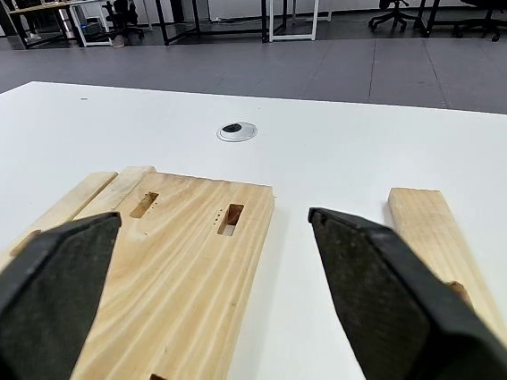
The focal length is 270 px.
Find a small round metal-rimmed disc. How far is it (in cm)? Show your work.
Position in the image: (238, 131)
Opposite edges: (217, 131), (257, 131)
Span in the image = 257 - 217 = 40 px
Real span: about 5.6 cm
Depth = focal length * real span / span in the image = 270 * 5.6 / 40 = 37.8 cm
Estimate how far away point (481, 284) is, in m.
0.168
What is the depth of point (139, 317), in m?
0.167
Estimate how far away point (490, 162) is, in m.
0.267
